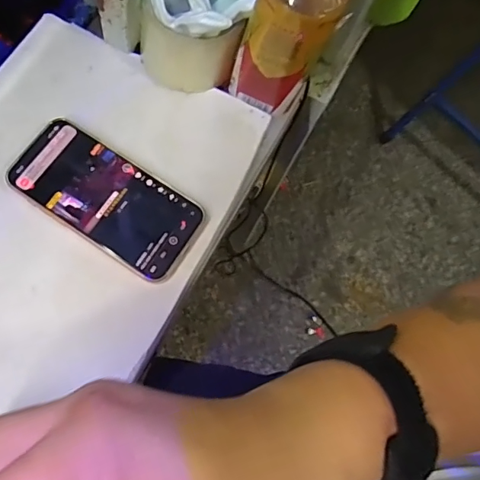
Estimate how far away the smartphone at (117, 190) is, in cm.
41.7
